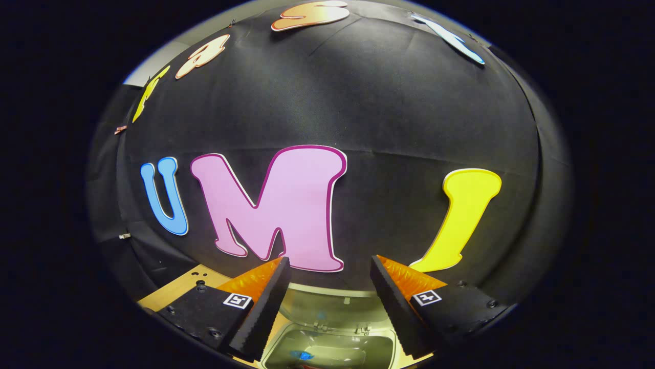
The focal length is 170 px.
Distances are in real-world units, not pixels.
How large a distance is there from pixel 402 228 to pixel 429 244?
0.088 m

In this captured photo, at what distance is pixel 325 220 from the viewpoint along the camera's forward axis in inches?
11.39

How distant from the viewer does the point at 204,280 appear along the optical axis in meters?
0.521

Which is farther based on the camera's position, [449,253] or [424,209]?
[449,253]

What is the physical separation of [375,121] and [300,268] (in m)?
0.381

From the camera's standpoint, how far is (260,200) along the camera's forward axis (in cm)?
29.2

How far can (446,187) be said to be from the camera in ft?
0.766

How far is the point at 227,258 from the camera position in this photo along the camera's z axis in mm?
402

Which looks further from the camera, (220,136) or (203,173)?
(203,173)

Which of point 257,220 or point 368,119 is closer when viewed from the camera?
point 368,119

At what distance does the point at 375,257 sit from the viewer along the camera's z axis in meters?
0.139

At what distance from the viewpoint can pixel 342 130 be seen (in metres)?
0.237

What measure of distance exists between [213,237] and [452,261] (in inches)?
25.38

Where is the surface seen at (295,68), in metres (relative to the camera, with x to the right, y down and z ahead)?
(-0.059, -0.244, 0.208)

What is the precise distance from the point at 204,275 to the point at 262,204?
0.745m

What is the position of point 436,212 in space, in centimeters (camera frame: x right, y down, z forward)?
(20.1, 4.5, 25.7)

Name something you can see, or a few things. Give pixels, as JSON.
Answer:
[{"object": "open bin", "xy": [328, 351]}]

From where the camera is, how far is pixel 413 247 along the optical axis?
11.49 inches
